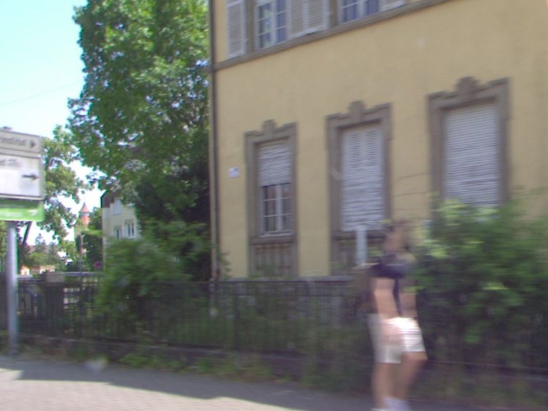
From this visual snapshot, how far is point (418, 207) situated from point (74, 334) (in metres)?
6.40

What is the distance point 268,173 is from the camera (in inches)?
552

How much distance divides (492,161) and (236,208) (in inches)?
248

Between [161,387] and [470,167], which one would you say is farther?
[470,167]

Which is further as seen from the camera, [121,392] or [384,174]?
[384,174]

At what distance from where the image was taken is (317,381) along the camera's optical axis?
722 centimetres

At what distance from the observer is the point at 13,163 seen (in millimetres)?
12023

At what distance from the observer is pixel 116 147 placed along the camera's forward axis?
24614 millimetres

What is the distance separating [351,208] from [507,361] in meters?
6.59

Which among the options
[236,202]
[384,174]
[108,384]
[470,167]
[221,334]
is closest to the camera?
[108,384]

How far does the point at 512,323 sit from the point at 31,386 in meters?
6.23

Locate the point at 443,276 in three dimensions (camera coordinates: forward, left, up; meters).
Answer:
(6.30, -1.81, -0.71)

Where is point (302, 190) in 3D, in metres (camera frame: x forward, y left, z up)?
(12.93, -0.61, 0.29)

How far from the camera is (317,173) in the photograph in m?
12.7

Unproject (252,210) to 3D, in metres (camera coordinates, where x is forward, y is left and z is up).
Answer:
(14.02, 0.45, -0.12)

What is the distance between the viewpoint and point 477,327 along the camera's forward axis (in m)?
6.02

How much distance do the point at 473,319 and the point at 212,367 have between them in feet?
12.9

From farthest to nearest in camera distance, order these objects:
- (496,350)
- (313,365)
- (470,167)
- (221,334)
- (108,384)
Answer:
(470,167) > (221,334) > (108,384) > (313,365) > (496,350)

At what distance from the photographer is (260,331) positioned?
28.0 feet

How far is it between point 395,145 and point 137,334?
5485 millimetres

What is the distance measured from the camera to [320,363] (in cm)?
729

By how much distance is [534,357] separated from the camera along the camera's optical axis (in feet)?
18.6

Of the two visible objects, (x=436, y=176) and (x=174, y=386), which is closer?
(x=174, y=386)
